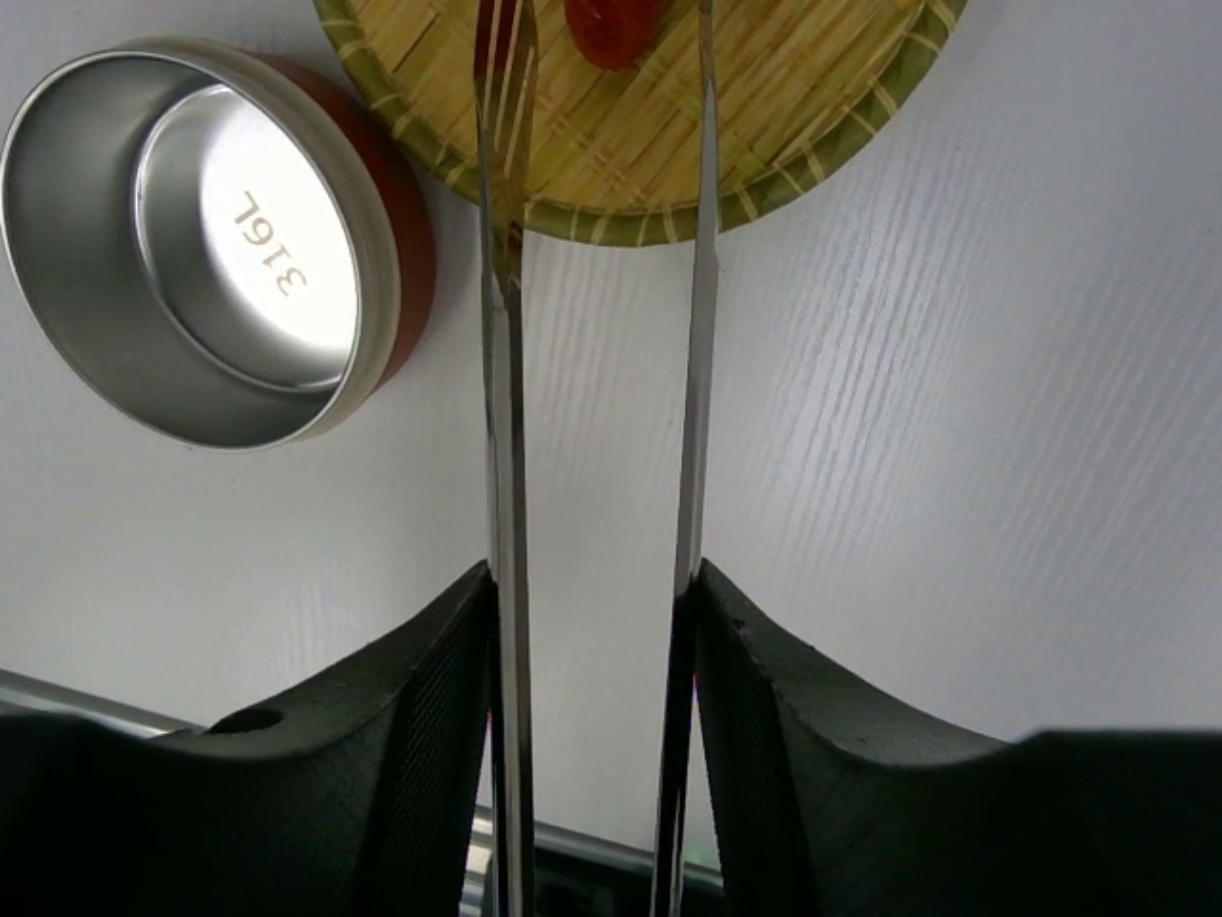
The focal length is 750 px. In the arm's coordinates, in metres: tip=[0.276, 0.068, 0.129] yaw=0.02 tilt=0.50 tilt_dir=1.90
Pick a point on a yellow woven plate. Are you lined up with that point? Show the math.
Yellow woven plate: pixel (764, 115)
Going straight down, the gripper lands at: (652, 392)
Error right in the image ≈ 0.030 m
Error up in the image ≈ 0.086 m
Image right, in the arm's axes = (cos(yaw), sin(yaw)) = (cos(0.02), sin(0.02)) = (1.000, 0.020)
Image up, in the arm's axes = (-sin(yaw), cos(yaw)) = (-0.020, 1.000)
Move = error right × image right + error up × image up = 0.030 × (1.000, 0.020) + 0.086 × (-0.020, 1.000) = (0.028, 0.087) m
Target = tip + move = (0.276, 0.068) + (0.028, 0.087) = (0.304, 0.155) m
Distance to move = √(0.028² + 0.087²) = 0.091 m
Lined up (within 0.02 m)? 0.091 ≥ 0.02, so no
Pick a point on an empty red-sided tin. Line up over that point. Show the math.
Empty red-sided tin: pixel (405, 211)
Going straight down, the gripper lands at: (652, 392)
Error right in the image ≈ -0.072 m
Error up in the image ≈ 0.059 m
Image right, in the arm's axes = (cos(yaw), sin(yaw)) = (cos(0.02), sin(0.02)) = (1.000, 0.020)
Image up, in the arm's axes = (-sin(yaw), cos(yaw)) = (-0.020, 1.000)
Move = error right × image right + error up × image up = -0.072 × (1.000, 0.020) + 0.059 × (-0.020, 1.000) = (-0.073, 0.058) m
Target = tip + move = (0.276, 0.068) + (-0.073, 0.058) = (0.203, 0.126) m
Distance to move = √((-0.073)² + 0.058²) = 0.093 m
Lined up before moving (within 0.02 m)? 0.093 ≥ 0.02, so no
